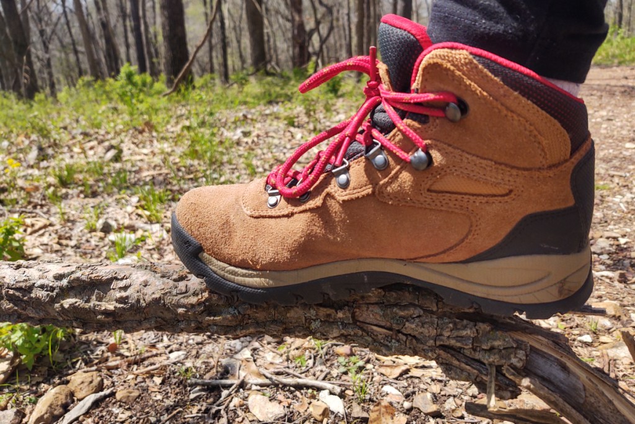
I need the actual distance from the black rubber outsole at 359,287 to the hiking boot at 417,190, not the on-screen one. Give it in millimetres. 80
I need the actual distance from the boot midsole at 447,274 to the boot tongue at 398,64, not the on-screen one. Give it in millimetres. 141
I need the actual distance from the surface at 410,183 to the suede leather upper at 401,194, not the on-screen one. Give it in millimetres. 10
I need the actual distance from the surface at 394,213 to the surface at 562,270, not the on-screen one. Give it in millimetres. 112
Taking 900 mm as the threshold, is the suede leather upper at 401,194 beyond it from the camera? No
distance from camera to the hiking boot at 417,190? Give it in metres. 0.401
